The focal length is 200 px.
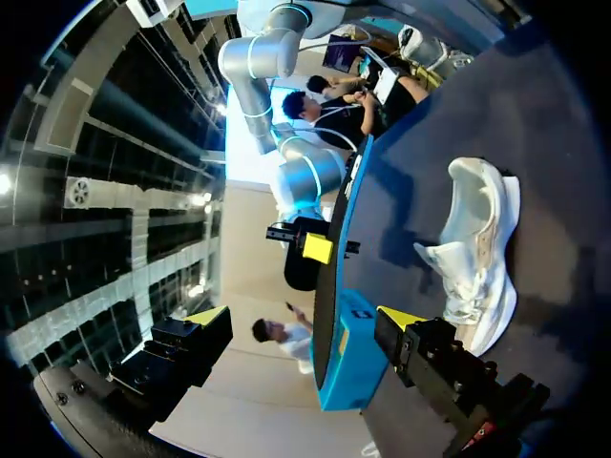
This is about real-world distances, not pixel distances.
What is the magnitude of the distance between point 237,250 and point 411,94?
2.512 meters

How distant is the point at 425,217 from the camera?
0.417 m

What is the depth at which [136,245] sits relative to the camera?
338.1 cm

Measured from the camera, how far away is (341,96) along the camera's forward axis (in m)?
1.485

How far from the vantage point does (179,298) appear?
17.404 feet

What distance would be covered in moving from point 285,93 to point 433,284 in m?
1.797

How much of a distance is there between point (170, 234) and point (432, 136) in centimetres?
574.7

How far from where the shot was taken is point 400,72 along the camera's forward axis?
85.3 cm

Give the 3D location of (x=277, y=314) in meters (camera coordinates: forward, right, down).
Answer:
(2.630, -0.369, 1.122)

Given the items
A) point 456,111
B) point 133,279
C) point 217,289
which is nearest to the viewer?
point 456,111

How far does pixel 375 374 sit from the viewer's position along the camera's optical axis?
16.43 inches

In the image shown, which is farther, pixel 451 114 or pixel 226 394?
pixel 226 394

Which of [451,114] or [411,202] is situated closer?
[451,114]

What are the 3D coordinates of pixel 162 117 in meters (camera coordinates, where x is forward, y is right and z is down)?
(3.154, -3.181, -2.610)

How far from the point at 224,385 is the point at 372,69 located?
3.626 meters

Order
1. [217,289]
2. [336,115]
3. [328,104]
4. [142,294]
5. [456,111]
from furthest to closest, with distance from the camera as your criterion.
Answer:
[217,289] → [142,294] → [328,104] → [336,115] → [456,111]

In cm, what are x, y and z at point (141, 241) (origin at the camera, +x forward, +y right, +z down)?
(352.7, -371.4, 19.1)

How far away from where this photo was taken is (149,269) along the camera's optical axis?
3.824m

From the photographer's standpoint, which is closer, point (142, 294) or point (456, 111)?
point (456, 111)

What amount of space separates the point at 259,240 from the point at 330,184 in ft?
7.184

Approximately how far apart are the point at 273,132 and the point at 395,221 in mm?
508

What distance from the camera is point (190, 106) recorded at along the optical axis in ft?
12.562

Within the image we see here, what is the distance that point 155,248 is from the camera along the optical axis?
4.034 meters
